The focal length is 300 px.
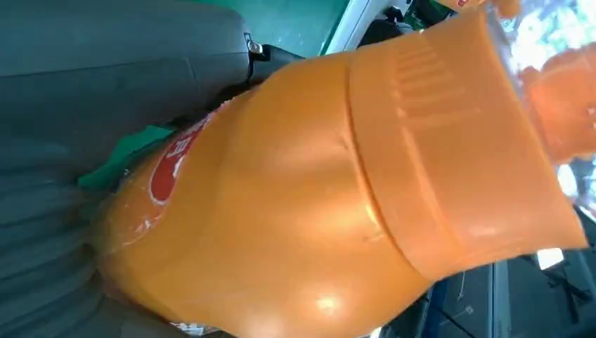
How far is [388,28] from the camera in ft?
2.73

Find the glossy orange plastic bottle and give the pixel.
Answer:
(296, 212)
